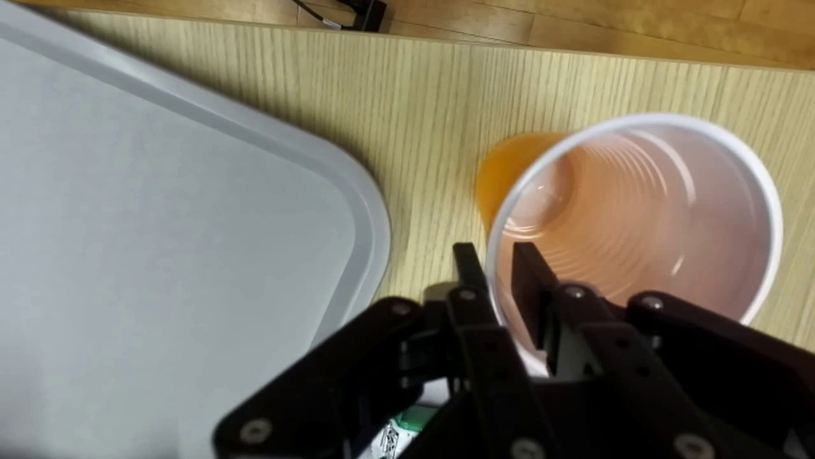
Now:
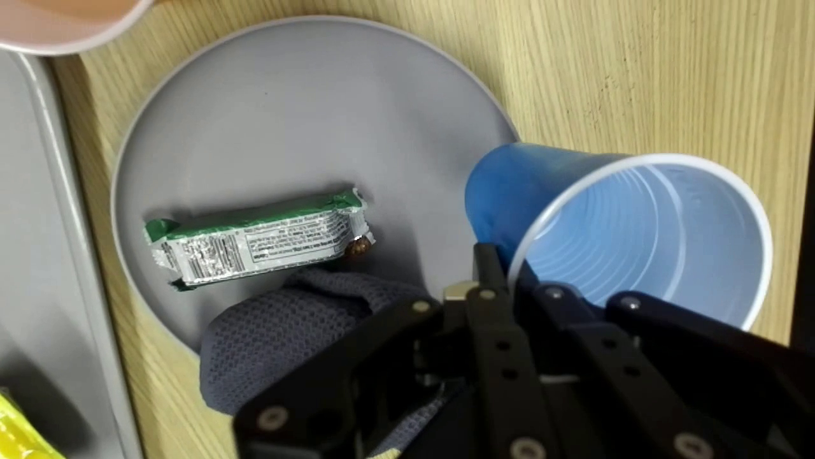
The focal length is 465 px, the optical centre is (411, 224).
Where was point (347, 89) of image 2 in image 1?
hidden
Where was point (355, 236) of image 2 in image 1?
out of view
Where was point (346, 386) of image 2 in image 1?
on the gripper
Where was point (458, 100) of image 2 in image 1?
hidden
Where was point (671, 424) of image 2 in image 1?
on the gripper
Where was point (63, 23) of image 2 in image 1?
hidden
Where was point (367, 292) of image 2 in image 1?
out of view
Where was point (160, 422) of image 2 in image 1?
out of view
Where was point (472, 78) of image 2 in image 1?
hidden
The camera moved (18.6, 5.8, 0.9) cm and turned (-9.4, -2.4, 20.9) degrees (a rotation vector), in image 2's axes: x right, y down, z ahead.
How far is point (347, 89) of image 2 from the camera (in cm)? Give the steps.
In image 1: hidden, so can't triangulate
Depth ≈ 27.8 cm
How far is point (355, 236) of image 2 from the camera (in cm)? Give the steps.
In image 1: out of view, so can't triangulate
Depth ≈ 30.9 cm
